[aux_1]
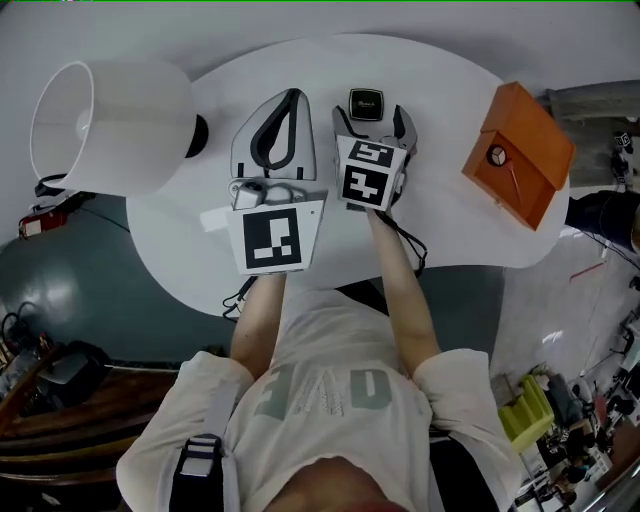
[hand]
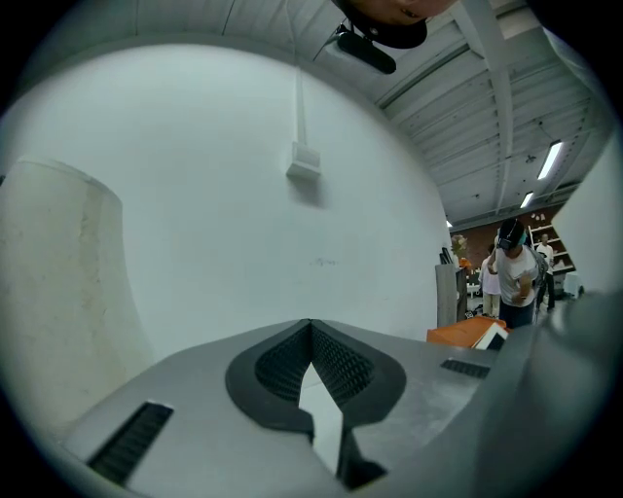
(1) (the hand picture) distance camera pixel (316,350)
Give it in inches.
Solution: Pixel (316,350) sits about 3.8 inches away.
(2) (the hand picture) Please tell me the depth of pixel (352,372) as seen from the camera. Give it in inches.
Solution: About 2.5 inches.
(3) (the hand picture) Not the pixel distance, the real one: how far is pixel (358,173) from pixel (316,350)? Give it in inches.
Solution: About 23.2 inches.
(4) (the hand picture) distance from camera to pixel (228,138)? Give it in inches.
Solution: I'd say 11.2 inches.
